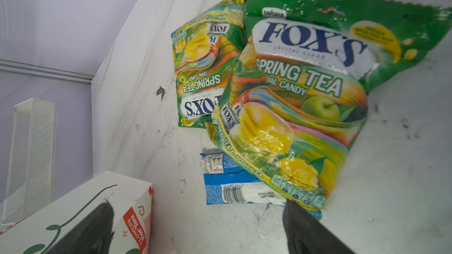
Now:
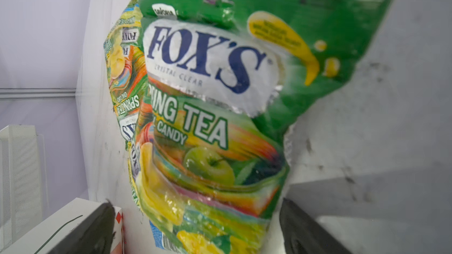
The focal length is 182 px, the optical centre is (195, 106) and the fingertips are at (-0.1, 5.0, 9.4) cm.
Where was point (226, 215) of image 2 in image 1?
[326, 143]
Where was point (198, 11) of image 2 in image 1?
[310, 16]
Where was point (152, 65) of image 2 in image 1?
[269, 47]
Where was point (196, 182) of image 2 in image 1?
[309, 120]
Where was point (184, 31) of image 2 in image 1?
[301, 27]
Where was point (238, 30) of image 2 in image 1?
[341, 31]
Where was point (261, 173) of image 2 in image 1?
[354, 116]
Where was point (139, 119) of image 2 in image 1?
[233, 88]
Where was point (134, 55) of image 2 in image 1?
[221, 44]
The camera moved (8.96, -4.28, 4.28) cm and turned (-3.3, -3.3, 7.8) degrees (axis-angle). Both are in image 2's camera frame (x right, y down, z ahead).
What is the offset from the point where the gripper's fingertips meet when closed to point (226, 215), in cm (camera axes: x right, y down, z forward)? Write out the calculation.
In image 1: (326, 143)
Lens distortion: small
Without the rotation = (326, 143) rotated by (3.3, 3.3, -7.8) degrees = (345, 114)
Shift in x = 345 - 226 = 119 px
Pixels from centre = 345 - 195 = 150 px
Depth = (focal length × move right - pixels from centre × move ahead) / shift = (182 × 8.96 - 150 × 4.28) / 119 = (1630.72 - 642) / 119 = 988.72 / 119 = 8.3 cm
Right of the camera ≈ 1.4 cm
Down from the camera ≈ 4.7 cm
From the fingertips = (right, down, depth) - fingertips = (1.4, 4.7, 8.3) - (-0.1, 5.0, 9.4) = (1.5, -0.3, -1.1) cm
Between the fingers? yes
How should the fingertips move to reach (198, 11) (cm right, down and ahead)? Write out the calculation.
In image 1: (310, 16)
Lens distortion: small
Without the rotation = (310, 16) rotated by (3.3, 3.3, -7.8) degrees = (314, -18)
Shift in x = 314 - 198 = 116 px
Pixels from centre = 314 - 195 = 119 px
Depth = (focal length × move right - pixels from centre × move ahead) / shift = (182 × 8.96 - 119 × 4.28) / 116 = (1630.72 - 509.32) / 116 = 1121.4 / 116 = 9.7 cm
Right of the camera ≈ 0.2 cm
Down from the camera ≈ -4.7 cm
From the fingertips = (right, down, depth) - fingertips = (0.2, -4.7, 9.7) - (-0.1, 5.0, 9.4) = (0.3, -9.7, 0.3) cm
Between the fingers? no
